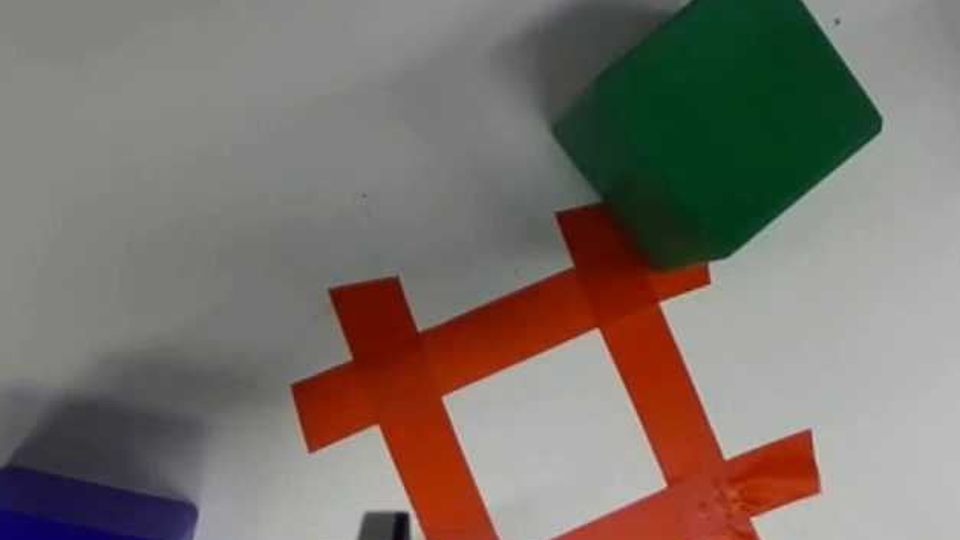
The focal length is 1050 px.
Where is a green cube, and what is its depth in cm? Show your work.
Location: (732, 104)
Edges: (649, 34), (788, 208)
Apparent size = √((788 - 649)² + (208 - 34)²) = 223 px
Physical size ≈ 4.9 cm
Depth = focal length · physical size / apparent size = 1050 · 4.9 / 223 = 23.1 cm
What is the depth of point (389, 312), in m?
0.27
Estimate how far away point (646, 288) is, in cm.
28.4
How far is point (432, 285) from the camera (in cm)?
27.5
